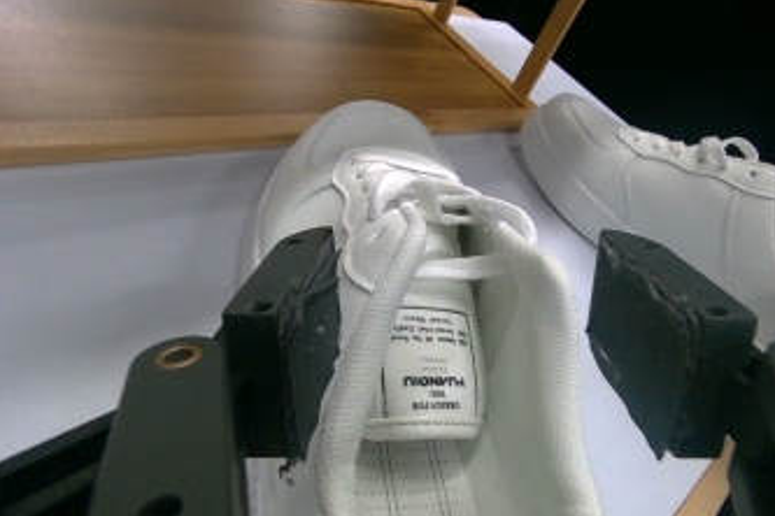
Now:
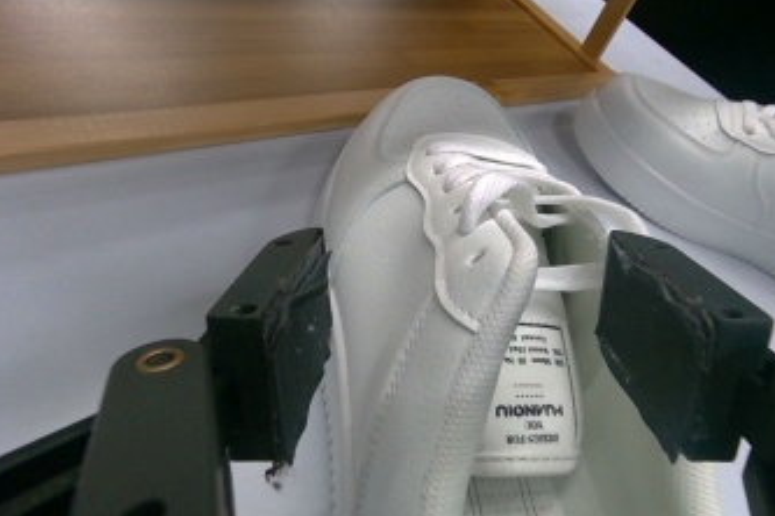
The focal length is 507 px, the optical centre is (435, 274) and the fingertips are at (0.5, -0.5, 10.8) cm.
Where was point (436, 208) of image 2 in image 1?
[354, 204]
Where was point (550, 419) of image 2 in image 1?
[452, 389]
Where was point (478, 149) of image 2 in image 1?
[398, 160]
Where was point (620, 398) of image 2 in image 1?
[513, 370]
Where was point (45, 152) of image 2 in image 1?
out of view
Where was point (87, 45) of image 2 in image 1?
[33, 58]
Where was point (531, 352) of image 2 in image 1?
[438, 332]
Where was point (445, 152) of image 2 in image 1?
[368, 161]
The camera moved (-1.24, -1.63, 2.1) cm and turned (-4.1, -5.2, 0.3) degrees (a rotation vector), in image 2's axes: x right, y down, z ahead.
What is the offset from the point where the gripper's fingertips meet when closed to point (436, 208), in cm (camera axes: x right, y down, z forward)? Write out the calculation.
Same point in image 1: (354, 204)
Lens distortion: small
With the camera's turn undone = (354, 204) rotated by (4.1, 5.2, -0.3) degrees = (399, 168)
Shift in y = 168 − 208 = -40 px
Pixels from centre = 168 − 274 = -106 px
Depth = (focal length × move down − pixels from centre × move ahead) ÷ shift = (507 × (-1.63) − (-106) × 2.1) ÷ (-40) = (-826.41 − (-222.6)) ÷ (-40) = -603.81 ÷ (-40) = 15.1 cm
Right of the camera = (x − centre x) × depth ÷ focal length = (436 − 435) × 15.1 ÷ 507 = 0.0 cm
Down from the camera = (y − centre y) × depth ÷ focal length = (208 − 274) × 15.1 ÷ 507 = -2.0 cm
From the fingertips = (right, down, depth) − fingertips = (0.0, -2.0, 15.1) − (0.5, -0.5, 10.8) = (-0.5, -1.5, 4.3) cm
Between the fingers? no
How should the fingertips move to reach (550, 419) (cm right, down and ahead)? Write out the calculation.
Same point in image 1: (452, 389)
Lens distortion: small
With the camera's turn undone = (452, 389) rotated by (4.1, 5.2, -0.3) degrees = (498, 352)
Shift in y = 352 − 419 = -67 px
Pixels from centre = 352 − 274 = 78 px
Depth = (focal length × move down − pixels from centre × move ahead) ÷ shift = (507 × (-1.63) − 78 × 2.1) ÷ (-67) = (-826.41 − 163.8) ÷ (-67) = -990.21 ÷ (-67) = 14.8 cm
Right of the camera = (x − centre x) × depth ÷ focal length = (550 − 435) × 14.8 ÷ 507 = 3.4 cm
Down from the camera = (y − centre y) × depth ÷ focal length = (419 − 274) × 14.8 ÷ 507 = 4.2 cm
From the fingertips = (right, down, depth) − fingertips = (3.4, 4.2, 14.8) − (0.5, -0.5, 10.8) = (2.9, 4.7, 4.0) cm
Between the fingers? no
